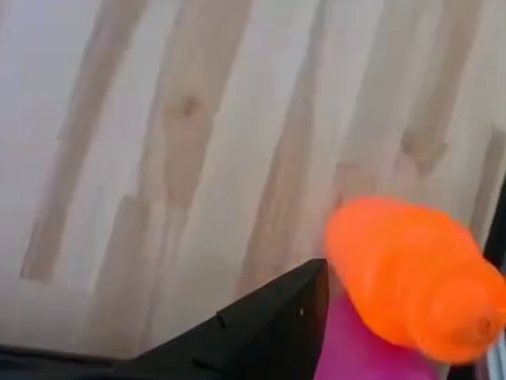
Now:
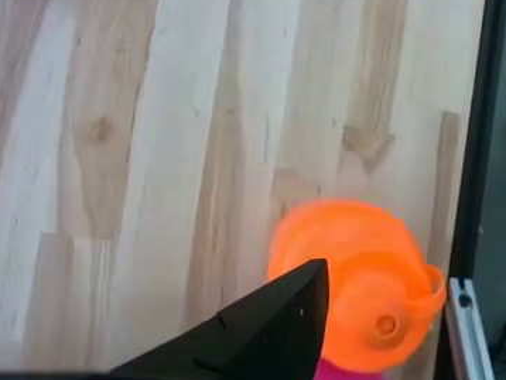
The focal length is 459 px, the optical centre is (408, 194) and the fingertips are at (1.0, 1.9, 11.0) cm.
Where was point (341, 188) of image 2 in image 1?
[394, 187]
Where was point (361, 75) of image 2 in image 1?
[426, 85]
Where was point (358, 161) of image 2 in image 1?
[413, 164]
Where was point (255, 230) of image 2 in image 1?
[313, 215]
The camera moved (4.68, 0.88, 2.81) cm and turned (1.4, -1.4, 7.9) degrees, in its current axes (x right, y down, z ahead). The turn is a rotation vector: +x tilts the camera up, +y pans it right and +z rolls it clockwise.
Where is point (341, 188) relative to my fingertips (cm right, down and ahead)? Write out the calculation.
Same point in image 1: (394, 187)
Lens distortion: small
Corrected for the turn = (394, 187) rotated by (-1.4, 1.4, -7.9) degrees = (405, 199)
Shift in x = 405 - 341 = 64 px
Pixels from centre = 405 - 408 = -3 px
Depth = (focal length * move right - pixels from centre * move ahead) / shift = (459 * 4.68 - (-3) * 2.81) / 64 = (2148.12 - (-8.43)) / 64 = 2156.55 / 64 = 33.7 cm
Right of the camera = (x - centre x) * depth / focal length = (341 - 408) * 33.7 / 459 = -4.9 cm
Down from the camera = (y - centre y) * depth / focal length = (188 - 194) * 33.7 / 459 = -0.4 cm
From the fingertips = (right, down, depth) - fingertips = (-4.9, -0.4, 33.7) - (1.0, 1.9, 11.0) = (-5.9, -2.3, 22.7) cm
Would closing now pinch that exact spot? no
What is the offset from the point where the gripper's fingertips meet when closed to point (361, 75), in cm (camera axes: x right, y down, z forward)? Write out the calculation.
Same point in image 1: (426, 85)
Lens distortion: small
Corrected for the turn = (426, 85) rotated by (-1.4, 1.4, -7.9) degrees = (423, 94)
Shift in x = 423 - 361 = 62 px
Pixels from centre = 423 - 408 = 15 px
Depth = (focal length * move right - pixels from centre * move ahead) / shift = (459 * 4.68 - 15 * 2.81) / 62 = (2148.12 - 42.15) / 62 = 2105.97 / 62 = 34.0 cm
Right of the camera = (x - centre x) * depth / focal length = (361 - 408) * 34.0 / 459 = -3.5 cm
Down from the camera = (y - centre y) * depth / focal length = (75 - 194) * 34.0 / 459 = -8.8 cm
From the fingertips = (right, down, depth) - fingertips = (-3.5, -8.8, 34.0) - (1.0, 1.9, 11.0) = (-4.5, -10.7, 23.0) cm
Would closing now pinch that exact spot? no
